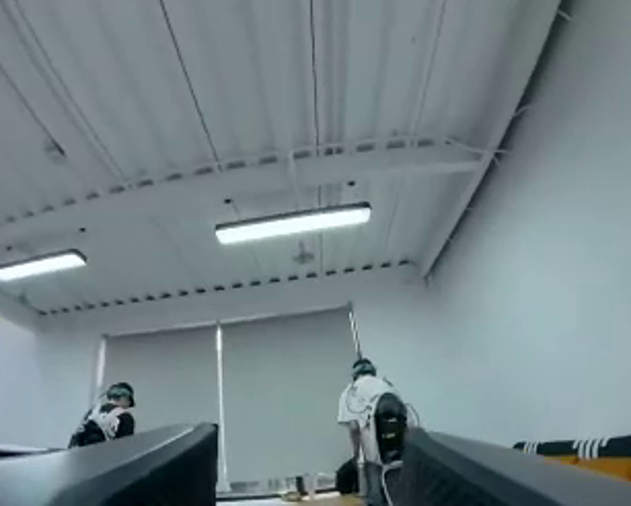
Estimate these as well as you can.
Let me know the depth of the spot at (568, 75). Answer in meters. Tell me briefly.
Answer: About 1.35 metres from the camera.
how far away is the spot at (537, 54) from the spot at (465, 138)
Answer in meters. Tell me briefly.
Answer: About 0.84 metres apart.
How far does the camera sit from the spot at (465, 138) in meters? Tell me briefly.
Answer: That's 2.20 metres.
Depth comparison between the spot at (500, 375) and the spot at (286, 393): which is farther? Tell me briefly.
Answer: The spot at (286, 393) lies farther out.
